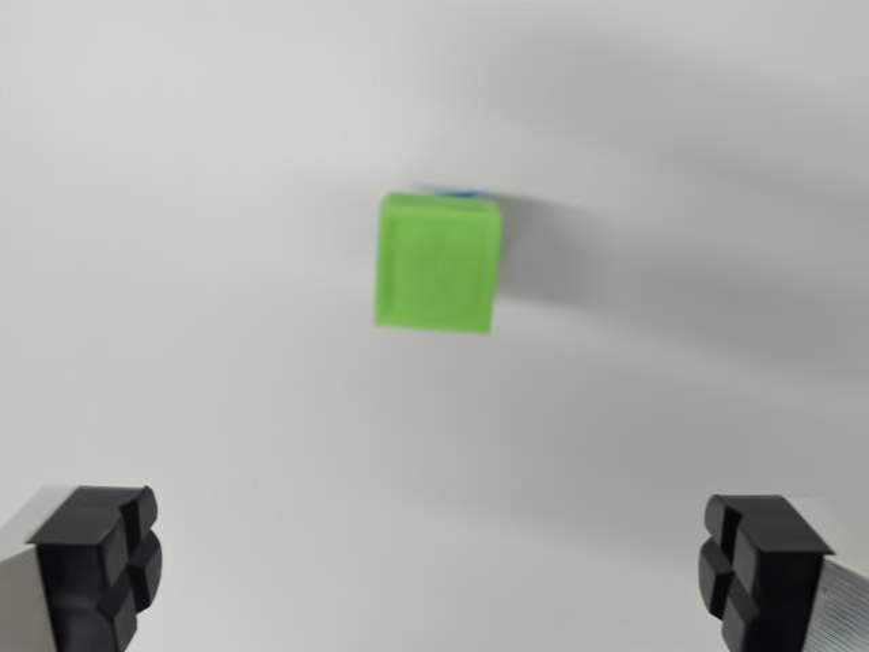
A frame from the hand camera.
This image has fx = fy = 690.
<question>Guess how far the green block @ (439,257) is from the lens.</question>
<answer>about 303mm</answer>
